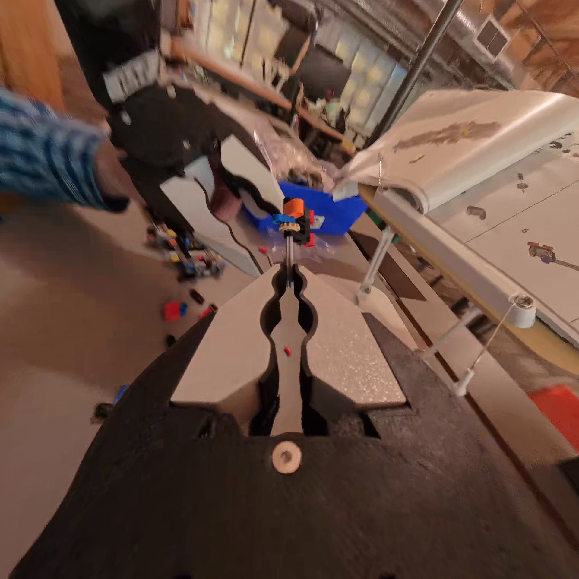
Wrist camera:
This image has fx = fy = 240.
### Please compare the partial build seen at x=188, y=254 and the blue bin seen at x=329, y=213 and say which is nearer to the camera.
the partial build

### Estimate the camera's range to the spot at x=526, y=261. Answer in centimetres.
22.0 centimetres

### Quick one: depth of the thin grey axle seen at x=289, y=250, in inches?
5.7 inches

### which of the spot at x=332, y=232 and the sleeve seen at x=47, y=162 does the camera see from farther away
the spot at x=332, y=232

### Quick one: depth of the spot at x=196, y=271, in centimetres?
31.1 centimetres

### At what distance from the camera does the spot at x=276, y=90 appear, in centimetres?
193.7 centimetres

